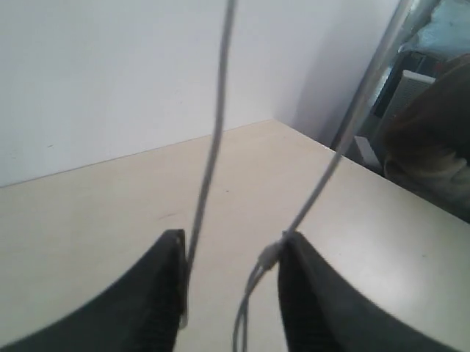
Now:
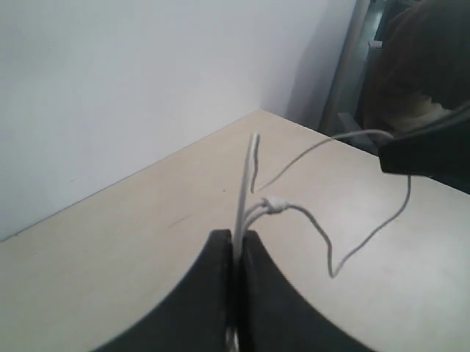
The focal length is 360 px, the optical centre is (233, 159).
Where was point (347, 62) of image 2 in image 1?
[367, 90]
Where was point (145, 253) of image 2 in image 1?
[121, 245]
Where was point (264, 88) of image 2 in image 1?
[281, 95]
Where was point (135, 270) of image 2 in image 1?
[106, 264]
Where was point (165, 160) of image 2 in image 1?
[163, 149]
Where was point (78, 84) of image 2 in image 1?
[78, 27]
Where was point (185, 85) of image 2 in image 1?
[200, 66]
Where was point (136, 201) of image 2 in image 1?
[122, 185]
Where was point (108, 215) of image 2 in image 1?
[85, 195]
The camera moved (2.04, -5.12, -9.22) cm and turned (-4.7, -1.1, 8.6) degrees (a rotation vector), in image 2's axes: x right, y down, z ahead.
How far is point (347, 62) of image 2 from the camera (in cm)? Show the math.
In image 1: (367, 90)
Lens distortion: small
Corrected for the turn = (367, 90) rotated by (4.7, 1.1, -8.6) degrees = (363, 38)
Parallax in y = 38 - 62 = -24 px
Pixels from centre = 38 - 159 = -121 px
Depth = (focal length * move down - pixels from centre * move ahead) / parallax = (360 * (-5.12) - (-121) * (-9.22)) / (-24) = (-1843.2 - 1115.62) / (-24) = -2958.82 / (-24) = 123.3 cm
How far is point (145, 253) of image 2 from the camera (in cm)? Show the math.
In image 1: (121, 245)
Lens distortion: small
Corrected for the turn = (121, 245) rotated by (4.7, 1.1, -8.6) degrees = (142, 229)
Parallax in y = 229 - 253 = -24 px
Pixels from centre = 229 - 159 = 70 px
Depth = (focal length * move down - pixels from centre * move ahead) / parallax = (360 * (-5.12) - 70 * (-9.22)) / (-24) = (-1843.2 - (-645.4)) / (-24) = -1197.8 / (-24) = 49.9 cm
